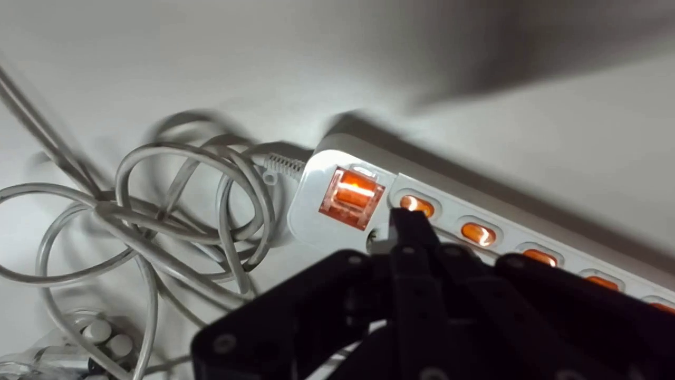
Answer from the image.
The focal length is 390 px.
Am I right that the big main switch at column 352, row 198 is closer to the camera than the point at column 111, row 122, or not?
Yes.
